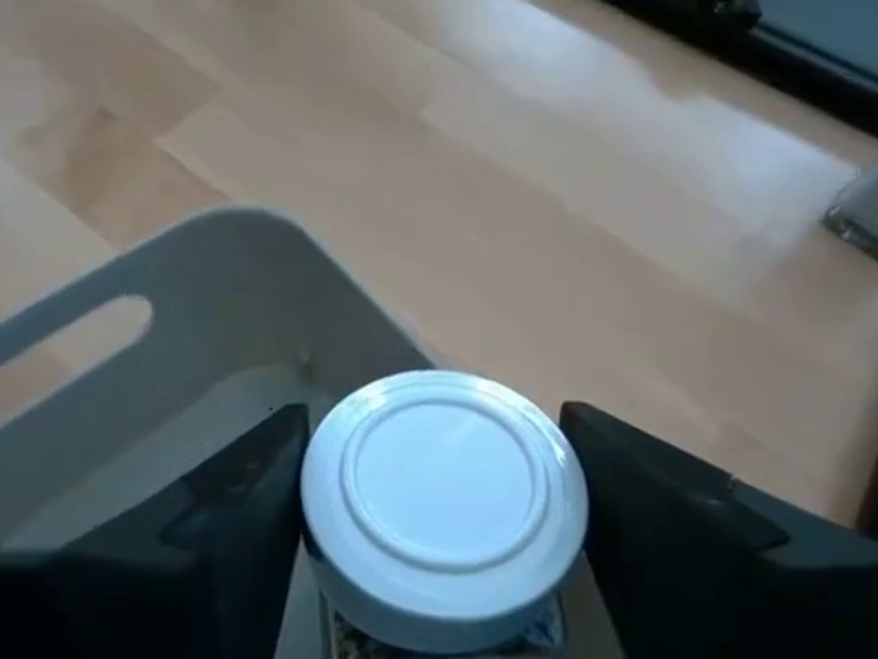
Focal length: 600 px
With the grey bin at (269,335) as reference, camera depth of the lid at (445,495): closer.
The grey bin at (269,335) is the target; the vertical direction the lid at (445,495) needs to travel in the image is up.
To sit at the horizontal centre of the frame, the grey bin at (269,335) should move right.
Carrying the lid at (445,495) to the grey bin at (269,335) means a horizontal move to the left in the frame.
